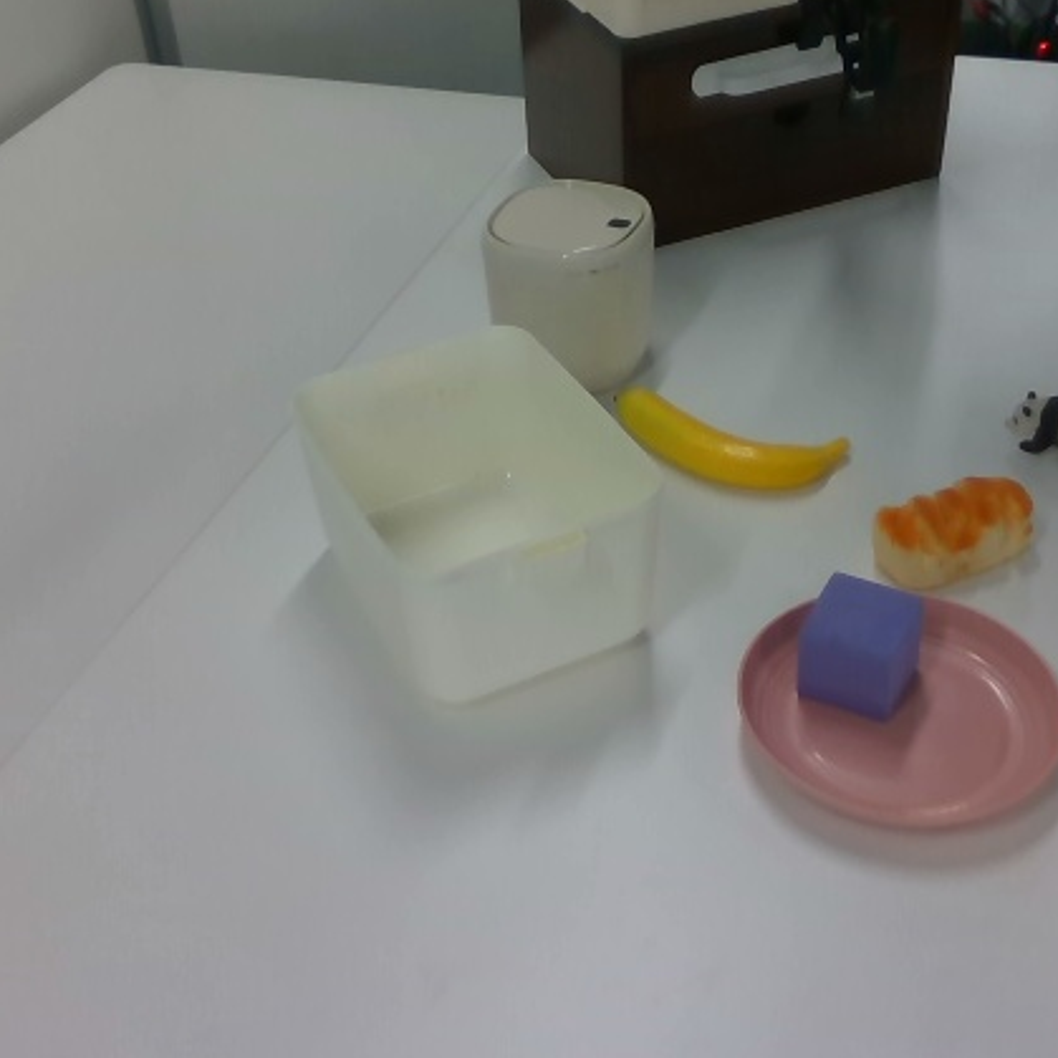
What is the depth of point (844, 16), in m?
1.249
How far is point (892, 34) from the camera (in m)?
1.216
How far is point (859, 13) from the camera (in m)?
1.228
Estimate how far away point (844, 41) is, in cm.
125.2
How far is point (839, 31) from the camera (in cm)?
125.2
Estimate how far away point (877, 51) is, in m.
1.229
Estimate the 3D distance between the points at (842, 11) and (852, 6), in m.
0.015
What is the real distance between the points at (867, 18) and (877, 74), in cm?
4.7
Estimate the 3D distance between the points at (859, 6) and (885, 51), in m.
0.041
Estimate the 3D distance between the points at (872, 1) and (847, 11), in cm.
2.5
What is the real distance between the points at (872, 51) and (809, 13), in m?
0.123
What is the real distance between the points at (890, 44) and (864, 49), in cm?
2.0
